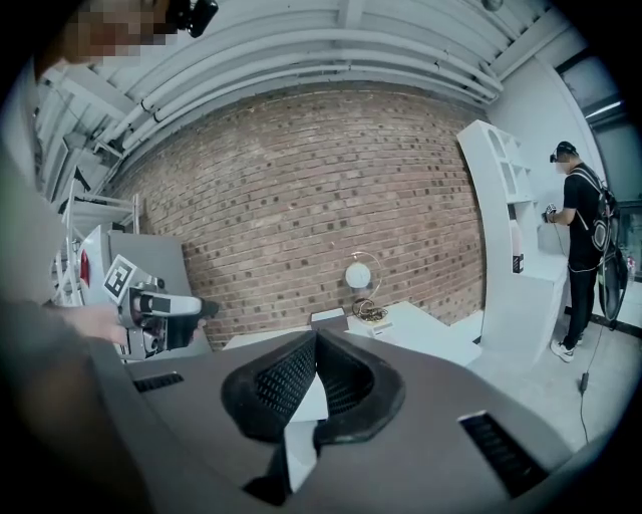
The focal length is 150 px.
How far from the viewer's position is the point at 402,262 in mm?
922

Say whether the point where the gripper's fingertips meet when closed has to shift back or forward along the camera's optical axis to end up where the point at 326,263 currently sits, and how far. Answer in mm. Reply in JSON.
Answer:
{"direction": "forward", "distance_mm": 805}

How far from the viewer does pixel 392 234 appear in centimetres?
91.0

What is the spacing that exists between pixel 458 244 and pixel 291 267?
126.1 centimetres

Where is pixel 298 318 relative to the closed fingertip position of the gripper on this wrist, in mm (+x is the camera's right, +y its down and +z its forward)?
(-128, 363, 822)

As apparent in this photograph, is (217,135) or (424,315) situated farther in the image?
(217,135)

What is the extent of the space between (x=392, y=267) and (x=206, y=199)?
52.84 inches

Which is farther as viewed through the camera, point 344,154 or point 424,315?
point 344,154

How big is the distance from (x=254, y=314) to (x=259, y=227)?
57.2 cm

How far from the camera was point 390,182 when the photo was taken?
0.889m

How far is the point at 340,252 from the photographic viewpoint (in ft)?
2.985

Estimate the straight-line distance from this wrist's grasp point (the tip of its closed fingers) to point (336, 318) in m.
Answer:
0.737

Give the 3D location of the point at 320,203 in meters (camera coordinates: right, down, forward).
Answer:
(0.007, -0.310, 0.890)

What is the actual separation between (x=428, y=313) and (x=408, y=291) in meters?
0.284

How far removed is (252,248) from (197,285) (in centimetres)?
52.8

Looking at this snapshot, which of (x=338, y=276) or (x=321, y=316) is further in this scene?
(x=338, y=276)

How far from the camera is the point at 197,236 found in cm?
88.3

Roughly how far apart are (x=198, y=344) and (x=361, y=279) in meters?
1.115

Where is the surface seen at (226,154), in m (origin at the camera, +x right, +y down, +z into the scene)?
(-0.656, -0.707, 0.851)

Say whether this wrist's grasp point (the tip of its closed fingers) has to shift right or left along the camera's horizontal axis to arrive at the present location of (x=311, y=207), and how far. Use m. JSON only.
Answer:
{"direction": "left", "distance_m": 0.041}

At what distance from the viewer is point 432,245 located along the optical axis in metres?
0.921

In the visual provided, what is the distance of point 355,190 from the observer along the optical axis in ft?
2.916

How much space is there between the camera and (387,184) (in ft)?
2.920

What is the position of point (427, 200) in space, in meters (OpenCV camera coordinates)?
(0.765, -0.382, 0.901)

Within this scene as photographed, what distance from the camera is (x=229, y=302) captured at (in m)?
0.914
